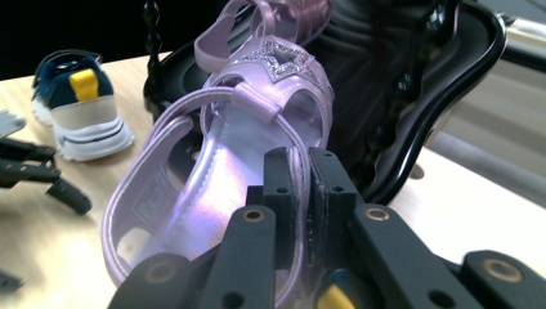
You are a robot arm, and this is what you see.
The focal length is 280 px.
- What's the z-distance of the spot at pixel [45, 160] from the camera in cm? Number only.
= 26.4
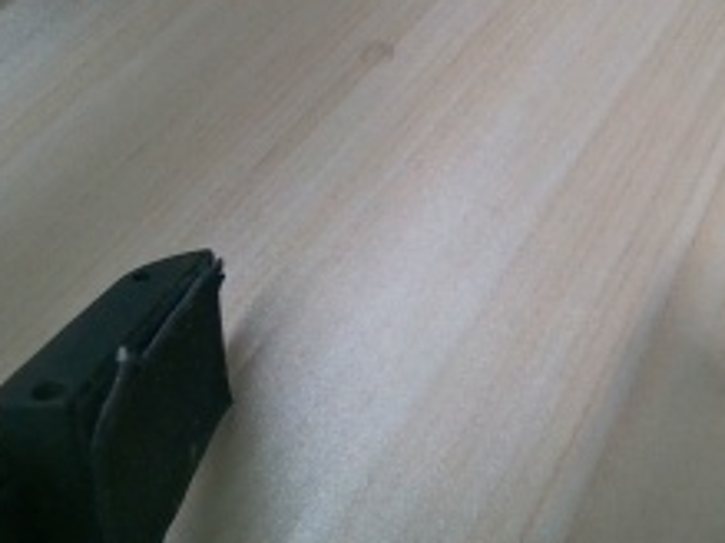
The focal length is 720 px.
- What's the z-distance of the spot at pixel [587, 147] from the camera in cm? Number only.
= 12.6
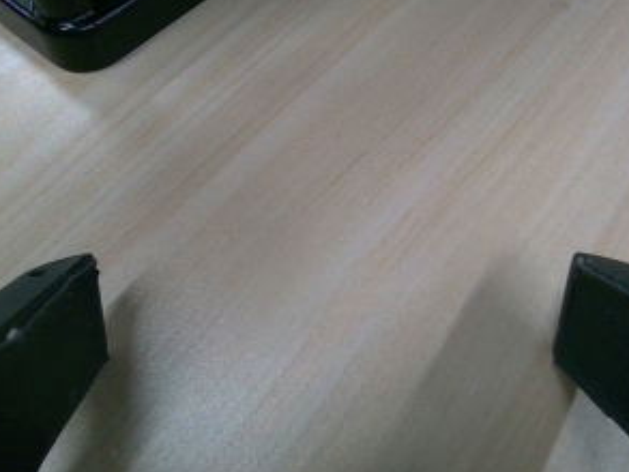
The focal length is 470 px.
- What's the z-distance of the spot at pixel [443, 458] from the camera in cm? Number only.
= 9.3
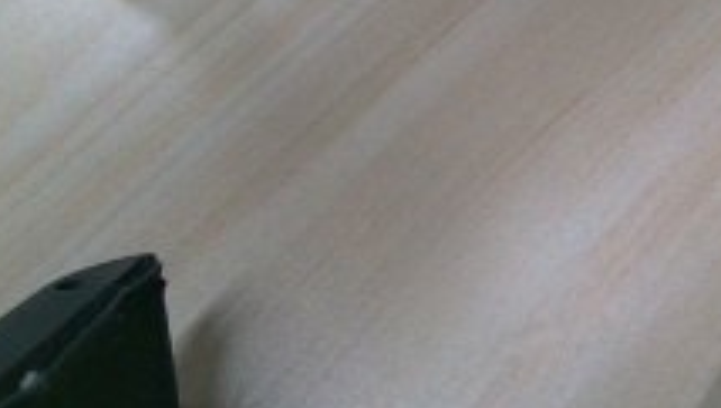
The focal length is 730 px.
- What's the z-distance of the spot at pixel [122, 173] from the camera in cm? Number only.
= 12.1
